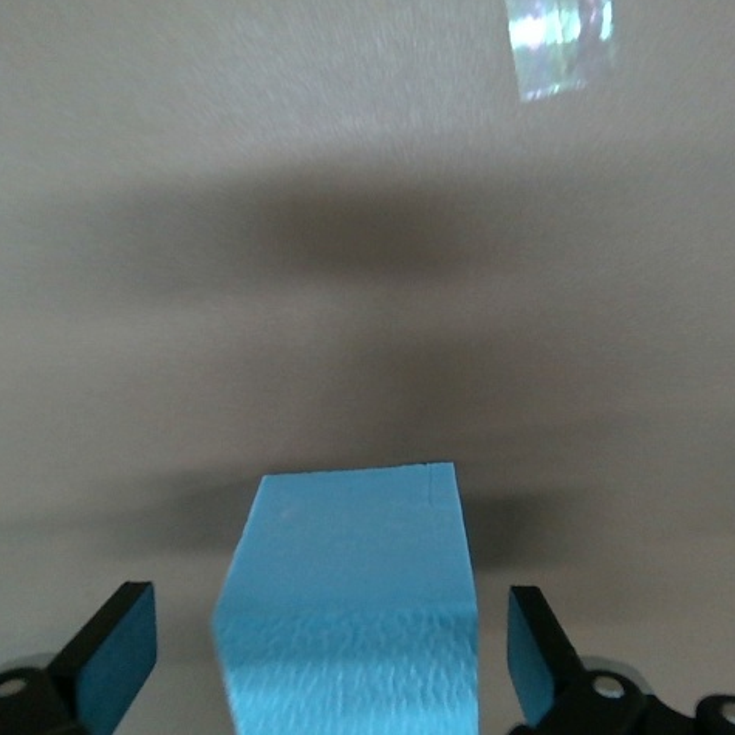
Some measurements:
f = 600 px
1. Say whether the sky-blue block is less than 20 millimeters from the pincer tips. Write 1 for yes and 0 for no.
0
